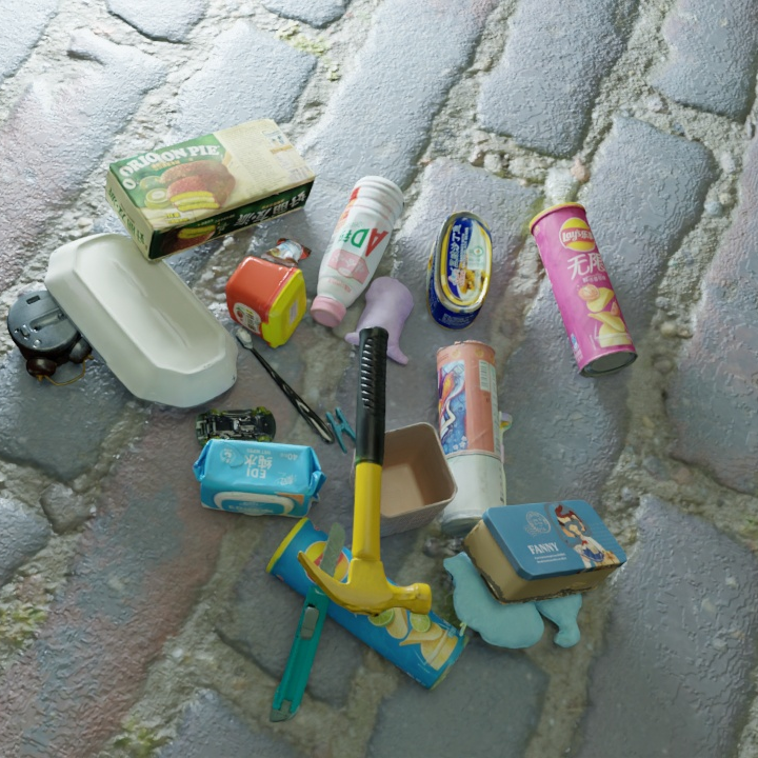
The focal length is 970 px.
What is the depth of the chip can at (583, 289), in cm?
118.1
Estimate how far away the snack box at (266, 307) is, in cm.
114.2
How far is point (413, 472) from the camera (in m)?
0.996
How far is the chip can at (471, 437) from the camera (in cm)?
109.1
